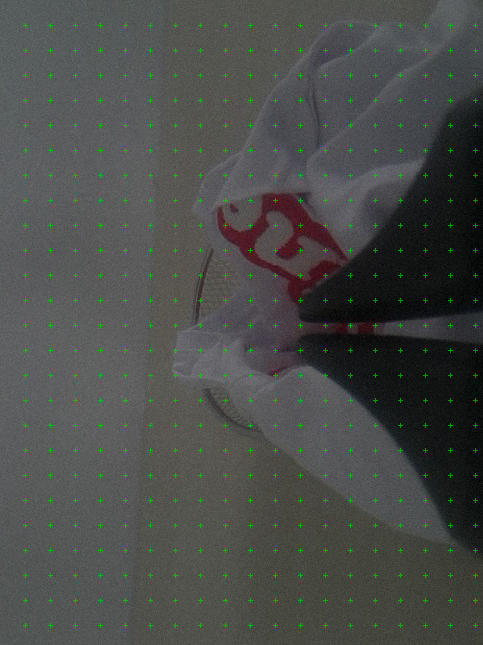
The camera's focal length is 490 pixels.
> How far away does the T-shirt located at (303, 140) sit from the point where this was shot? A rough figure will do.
The distance from the camera to the T-shirt located at (303, 140) comes out to 25cm.
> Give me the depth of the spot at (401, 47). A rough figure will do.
The range from the camera to the spot at (401, 47) is 22cm.
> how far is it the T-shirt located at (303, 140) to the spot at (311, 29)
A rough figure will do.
The straight-line distance between the T-shirt located at (303, 140) and the spot at (311, 29) is 27cm.
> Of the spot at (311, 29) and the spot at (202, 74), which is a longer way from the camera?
As for the spot at (311, 29) and the spot at (202, 74), the farther away is the spot at (202, 74).
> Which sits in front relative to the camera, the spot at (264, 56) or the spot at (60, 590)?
Between the spot at (264, 56) and the spot at (60, 590), the one more in the foreground is the spot at (264, 56).
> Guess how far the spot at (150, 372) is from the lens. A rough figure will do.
In camera coordinates, the spot at (150, 372) has a depth of 71cm.
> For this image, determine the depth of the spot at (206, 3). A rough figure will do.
As far as I can tell, the spot at (206, 3) is 66cm from the camera.
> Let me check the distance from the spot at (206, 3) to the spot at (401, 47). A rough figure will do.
A straight line from the spot at (206, 3) to the spot at (401, 47) would be 55cm long.
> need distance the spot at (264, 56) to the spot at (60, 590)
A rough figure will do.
A string stretched from the spot at (264, 56) to the spot at (60, 590) would measure 67cm.
